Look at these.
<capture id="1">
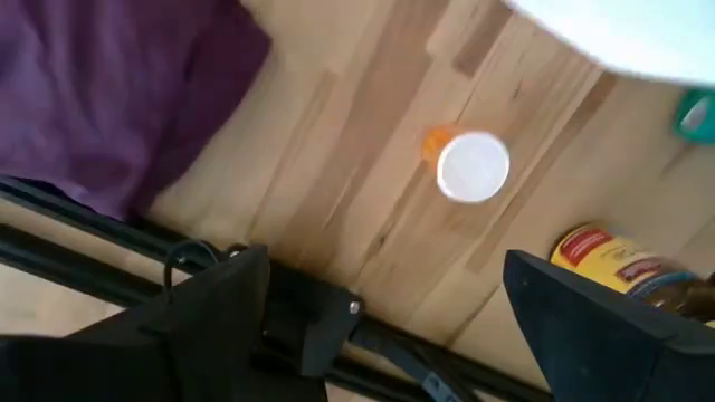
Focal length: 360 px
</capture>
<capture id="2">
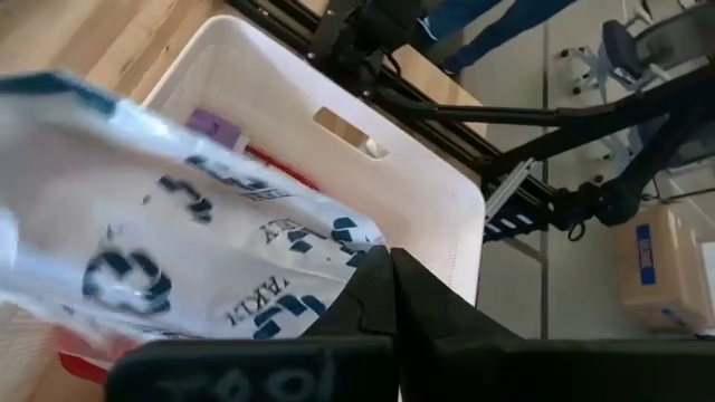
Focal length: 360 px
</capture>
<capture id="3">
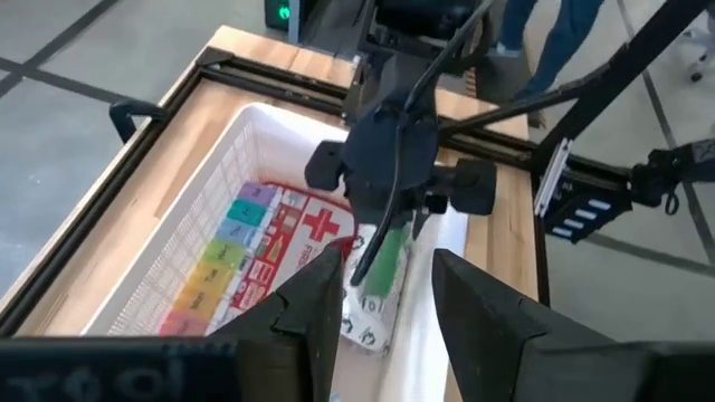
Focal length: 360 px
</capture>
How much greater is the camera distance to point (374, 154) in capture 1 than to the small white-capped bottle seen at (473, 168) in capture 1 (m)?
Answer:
0.061 metres
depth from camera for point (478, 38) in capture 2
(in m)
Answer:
1.852 metres
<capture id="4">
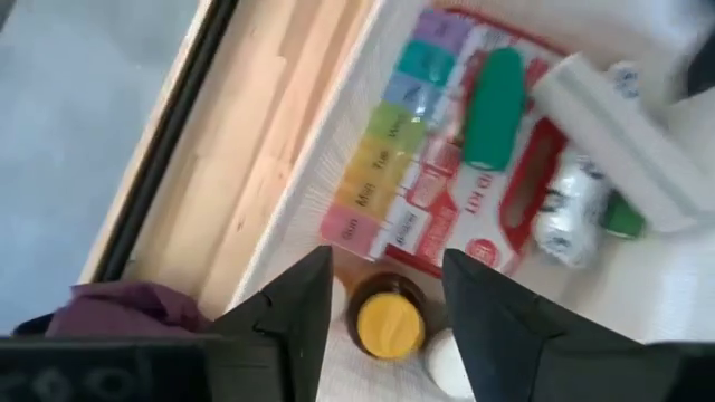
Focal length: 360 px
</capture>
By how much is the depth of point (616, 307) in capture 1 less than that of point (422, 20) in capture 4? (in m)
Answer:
0.249 metres
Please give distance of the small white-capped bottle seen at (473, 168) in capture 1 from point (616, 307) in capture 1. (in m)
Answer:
0.172 metres
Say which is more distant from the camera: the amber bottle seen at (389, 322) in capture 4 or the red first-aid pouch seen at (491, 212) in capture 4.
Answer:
The red first-aid pouch
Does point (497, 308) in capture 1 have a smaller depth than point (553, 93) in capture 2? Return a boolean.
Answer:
True
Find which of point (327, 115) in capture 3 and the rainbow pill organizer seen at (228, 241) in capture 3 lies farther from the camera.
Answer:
Point (327, 115) in capture 3
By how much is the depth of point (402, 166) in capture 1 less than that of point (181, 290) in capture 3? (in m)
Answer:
0.115 metres
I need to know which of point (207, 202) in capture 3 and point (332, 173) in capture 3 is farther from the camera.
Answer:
Point (207, 202) in capture 3
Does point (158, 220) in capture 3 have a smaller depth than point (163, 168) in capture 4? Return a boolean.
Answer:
False
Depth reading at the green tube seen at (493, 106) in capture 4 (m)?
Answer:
0.314 metres
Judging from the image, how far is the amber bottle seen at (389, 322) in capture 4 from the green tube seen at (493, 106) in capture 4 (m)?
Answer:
0.202 metres
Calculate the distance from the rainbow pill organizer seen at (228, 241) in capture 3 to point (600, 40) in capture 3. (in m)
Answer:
3.430 metres
